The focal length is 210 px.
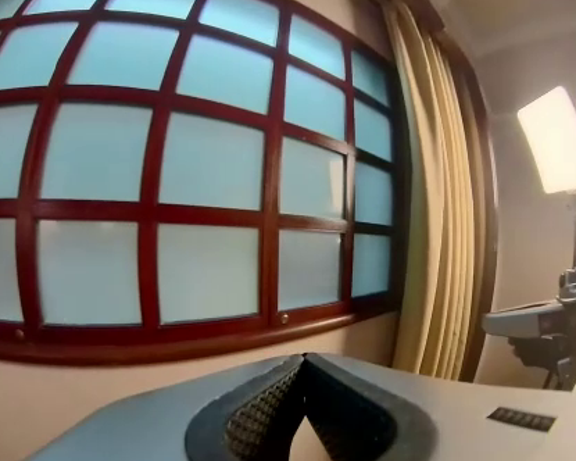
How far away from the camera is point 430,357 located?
62.0 centimetres

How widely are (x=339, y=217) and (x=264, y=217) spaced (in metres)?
0.25

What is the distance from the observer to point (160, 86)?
407mm

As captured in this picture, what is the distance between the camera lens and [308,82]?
0.61 m

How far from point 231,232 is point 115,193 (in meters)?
0.26

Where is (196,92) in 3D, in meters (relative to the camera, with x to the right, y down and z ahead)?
(-0.224, -0.335, 0.448)

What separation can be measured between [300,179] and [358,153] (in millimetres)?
272

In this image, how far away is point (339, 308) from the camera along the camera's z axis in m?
0.62

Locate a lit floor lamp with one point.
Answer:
[555, 139]

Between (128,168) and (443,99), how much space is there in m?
1.16

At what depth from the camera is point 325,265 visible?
0.62 metres

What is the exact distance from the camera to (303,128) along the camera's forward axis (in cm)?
58.8

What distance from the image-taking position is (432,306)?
60.4cm

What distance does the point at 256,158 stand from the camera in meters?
0.52

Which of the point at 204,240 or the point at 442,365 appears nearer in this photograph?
the point at 204,240

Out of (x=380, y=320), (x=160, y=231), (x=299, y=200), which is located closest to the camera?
(x=160, y=231)

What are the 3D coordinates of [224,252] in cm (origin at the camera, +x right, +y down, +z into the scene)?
(-14.8, 4.9, 47.7)

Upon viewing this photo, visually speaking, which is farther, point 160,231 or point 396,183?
point 396,183
